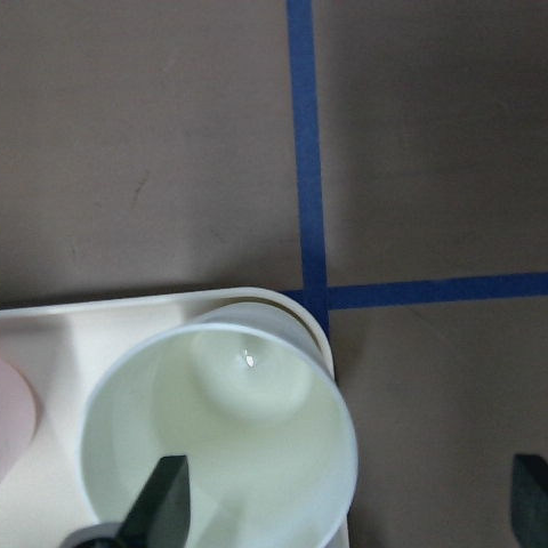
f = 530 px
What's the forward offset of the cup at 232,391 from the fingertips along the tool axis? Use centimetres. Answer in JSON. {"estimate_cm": 6.8}
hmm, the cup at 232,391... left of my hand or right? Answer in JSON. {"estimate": "left"}
